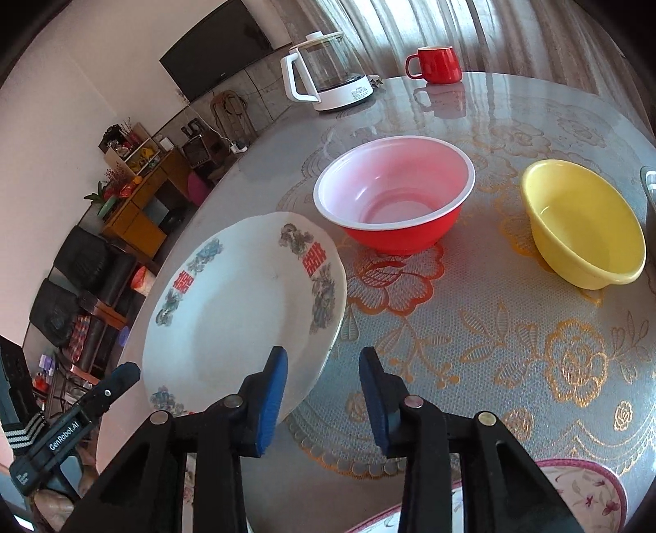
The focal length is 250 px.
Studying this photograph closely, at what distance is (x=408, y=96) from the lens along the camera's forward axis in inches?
14.14

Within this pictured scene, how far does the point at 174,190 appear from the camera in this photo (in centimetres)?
235.9

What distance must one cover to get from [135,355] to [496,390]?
385 mm

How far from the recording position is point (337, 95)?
1.262ft

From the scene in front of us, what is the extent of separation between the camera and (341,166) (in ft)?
0.627

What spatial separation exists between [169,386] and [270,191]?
0.267 m

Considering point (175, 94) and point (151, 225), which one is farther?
point (151, 225)

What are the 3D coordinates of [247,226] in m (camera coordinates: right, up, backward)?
(-0.071, 0.057, -0.226)

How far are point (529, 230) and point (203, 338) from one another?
0.295m

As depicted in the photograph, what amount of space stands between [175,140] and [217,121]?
2.376ft

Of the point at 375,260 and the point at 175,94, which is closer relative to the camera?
the point at 375,260

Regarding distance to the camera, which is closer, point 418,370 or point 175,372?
point 418,370

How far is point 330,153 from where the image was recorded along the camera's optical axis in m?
0.320

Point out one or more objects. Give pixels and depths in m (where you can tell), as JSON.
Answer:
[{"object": "red bowl", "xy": [394, 193], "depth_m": 0.214}, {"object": "pink-flowered plate", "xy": [586, 496]}, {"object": "yellow bowl", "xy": [582, 226]}]

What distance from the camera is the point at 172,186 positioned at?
7.546ft

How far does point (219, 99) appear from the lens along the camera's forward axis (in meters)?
1.582

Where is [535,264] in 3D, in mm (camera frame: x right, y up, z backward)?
(153, 16, -133)

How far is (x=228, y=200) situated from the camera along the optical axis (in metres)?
0.364
